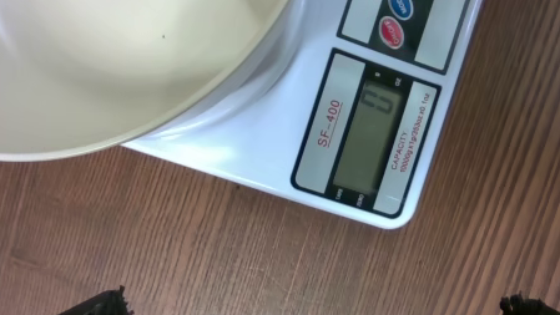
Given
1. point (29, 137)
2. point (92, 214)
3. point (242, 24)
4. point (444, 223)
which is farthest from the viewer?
point (92, 214)

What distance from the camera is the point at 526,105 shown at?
198mm

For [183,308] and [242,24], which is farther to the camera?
[183,308]

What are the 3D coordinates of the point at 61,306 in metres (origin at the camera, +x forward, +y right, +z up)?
(0.226, -0.115, -0.080)

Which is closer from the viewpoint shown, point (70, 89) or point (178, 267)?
point (70, 89)

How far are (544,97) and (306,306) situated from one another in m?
0.166

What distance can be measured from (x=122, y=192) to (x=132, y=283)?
0.048 meters

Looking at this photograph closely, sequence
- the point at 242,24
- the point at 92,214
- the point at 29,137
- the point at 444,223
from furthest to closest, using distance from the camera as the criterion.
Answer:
the point at 92,214
the point at 444,223
the point at 242,24
the point at 29,137

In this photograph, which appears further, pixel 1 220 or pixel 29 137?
pixel 1 220

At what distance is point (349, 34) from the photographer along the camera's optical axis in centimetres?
18.8

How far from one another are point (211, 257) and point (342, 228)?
7.0 cm

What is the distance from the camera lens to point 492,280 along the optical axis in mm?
198

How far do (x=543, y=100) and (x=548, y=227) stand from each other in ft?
0.219

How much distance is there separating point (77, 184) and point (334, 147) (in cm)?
13.9

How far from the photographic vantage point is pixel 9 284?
230 millimetres

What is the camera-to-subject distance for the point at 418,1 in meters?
0.187

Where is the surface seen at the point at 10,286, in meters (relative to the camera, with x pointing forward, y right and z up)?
(0.230, -0.143, -0.070)

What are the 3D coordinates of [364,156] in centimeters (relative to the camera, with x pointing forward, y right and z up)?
(18.8, 4.0, 0.1)

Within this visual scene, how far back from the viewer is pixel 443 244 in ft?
0.661

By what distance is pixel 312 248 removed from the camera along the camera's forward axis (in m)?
0.210

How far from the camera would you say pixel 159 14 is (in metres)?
0.187

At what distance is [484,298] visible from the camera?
0.650 feet

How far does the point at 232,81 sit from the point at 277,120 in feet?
0.244
